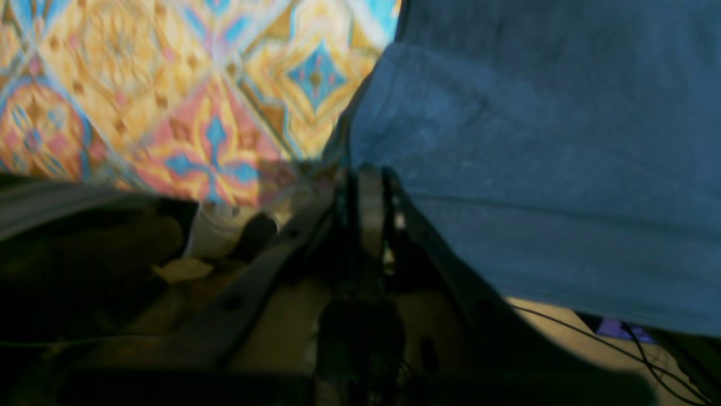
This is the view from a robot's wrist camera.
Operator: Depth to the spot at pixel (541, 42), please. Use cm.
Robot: 16.1 centimeters
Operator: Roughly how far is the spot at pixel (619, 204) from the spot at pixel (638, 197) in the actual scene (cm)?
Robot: 1.2 centimeters
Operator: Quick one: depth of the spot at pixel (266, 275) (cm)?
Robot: 7.1 centimeters
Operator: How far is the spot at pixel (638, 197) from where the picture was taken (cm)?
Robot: 17.4 centimeters
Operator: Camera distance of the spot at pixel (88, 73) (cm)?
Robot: 19.7 centimeters
